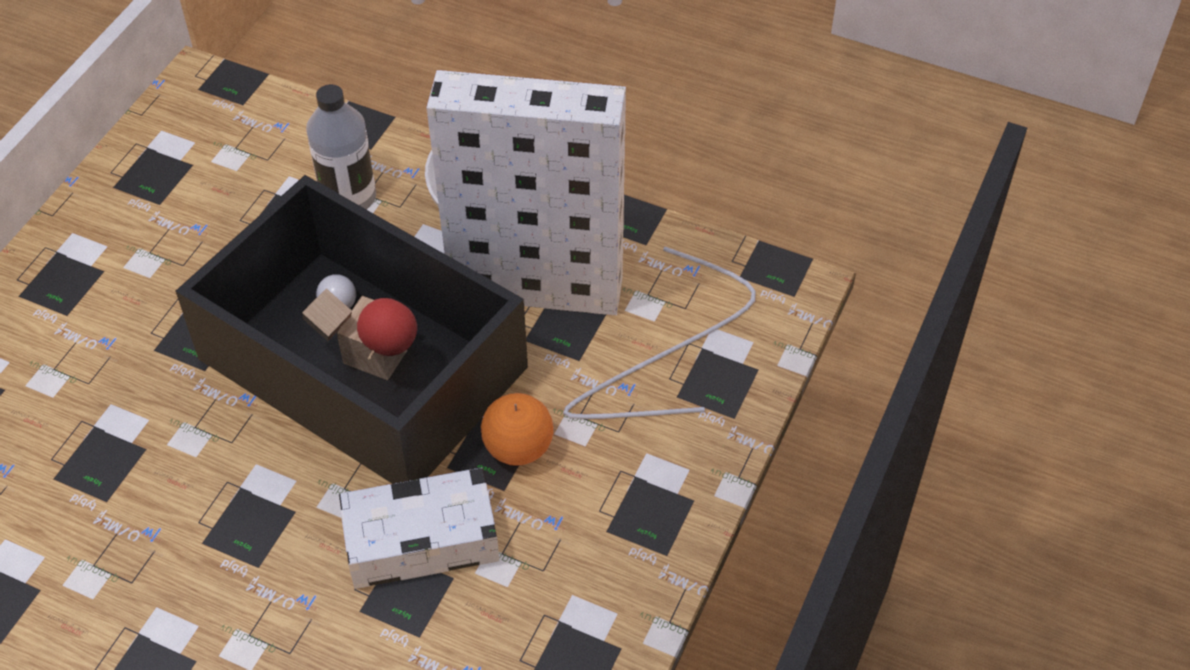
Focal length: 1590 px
[request] From where the camera sits, does the point at column 544, row 451 lie nearer than the point at column 728, row 149?
[reply] yes
[request] How far away from the viewer does the bottle at column 341, row 147 sit?
[reply] approximately 5.8ft
[request] How far off is the point at column 546, row 198 from whoever took this picture?
[reply] approximately 5.4ft
[request] Depth estimate for the block at column 326, row 315, please.
[reply] approximately 5.4ft
[request] Is the box at column 418, row 528 nearer than 8ft to the camera or not?
[reply] yes
[request] What's the depth to the point at column 495, row 154?
[reply] approximately 5.2ft
[request] Which is nearer to us in this shot, the point at column 518, row 669 or the point at column 283, row 258?
[reply] the point at column 518, row 669
